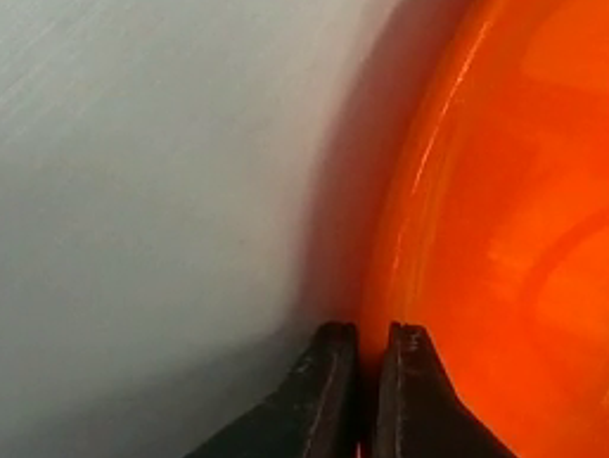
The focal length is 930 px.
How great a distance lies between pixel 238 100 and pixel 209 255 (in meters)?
0.02

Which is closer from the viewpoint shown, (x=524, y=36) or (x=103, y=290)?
(x=103, y=290)

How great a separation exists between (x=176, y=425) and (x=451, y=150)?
56 mm

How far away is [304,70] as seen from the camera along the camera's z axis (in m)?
0.12

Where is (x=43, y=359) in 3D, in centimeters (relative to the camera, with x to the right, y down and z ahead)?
(-3.0, 1.5, 11.2)

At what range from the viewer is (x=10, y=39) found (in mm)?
98

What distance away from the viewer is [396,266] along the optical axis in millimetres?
134

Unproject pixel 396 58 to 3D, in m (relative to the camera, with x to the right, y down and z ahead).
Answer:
(0.014, -0.025, 0.134)

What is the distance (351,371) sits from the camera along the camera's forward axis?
0.13 meters

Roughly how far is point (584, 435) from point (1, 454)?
0.13 meters

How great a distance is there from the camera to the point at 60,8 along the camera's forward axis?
0.330 feet

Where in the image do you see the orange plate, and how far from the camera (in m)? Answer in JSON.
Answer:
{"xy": [588, 183], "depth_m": 0.173}

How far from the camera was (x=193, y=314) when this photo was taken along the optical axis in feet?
0.41

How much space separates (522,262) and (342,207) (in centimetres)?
4.6

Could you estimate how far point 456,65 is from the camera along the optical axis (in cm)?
13.0

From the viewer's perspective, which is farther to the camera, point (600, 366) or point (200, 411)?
point (600, 366)

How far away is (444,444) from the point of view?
0.304 ft

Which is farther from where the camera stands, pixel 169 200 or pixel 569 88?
pixel 569 88
